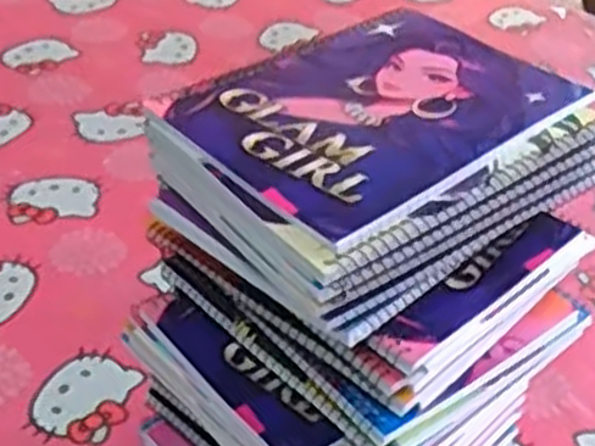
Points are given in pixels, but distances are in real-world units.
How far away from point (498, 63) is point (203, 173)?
7.51 inches

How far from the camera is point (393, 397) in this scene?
42.8cm

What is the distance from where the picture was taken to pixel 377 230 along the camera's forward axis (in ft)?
1.329

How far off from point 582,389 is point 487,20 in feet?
2.175

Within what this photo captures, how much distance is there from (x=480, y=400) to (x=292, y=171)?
0.512ft

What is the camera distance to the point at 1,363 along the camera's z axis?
740 millimetres

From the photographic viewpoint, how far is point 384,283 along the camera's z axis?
1.384 feet

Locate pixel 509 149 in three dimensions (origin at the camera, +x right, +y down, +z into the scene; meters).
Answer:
(0.109, -0.038, 0.449)

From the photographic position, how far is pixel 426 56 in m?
0.526

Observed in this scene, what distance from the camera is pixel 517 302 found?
1.530 feet

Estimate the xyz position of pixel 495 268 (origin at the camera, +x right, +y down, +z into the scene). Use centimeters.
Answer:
(10.8, 2.5, 47.2)

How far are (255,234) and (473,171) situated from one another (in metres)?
0.111

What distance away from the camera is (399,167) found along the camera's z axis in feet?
1.431

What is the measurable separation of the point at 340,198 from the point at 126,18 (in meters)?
0.862

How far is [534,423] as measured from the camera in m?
0.665

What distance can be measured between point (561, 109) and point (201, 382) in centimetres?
24.8

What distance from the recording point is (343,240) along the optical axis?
39.7cm

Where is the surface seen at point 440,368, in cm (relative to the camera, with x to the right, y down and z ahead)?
(7.4, 7.4, 44.4)
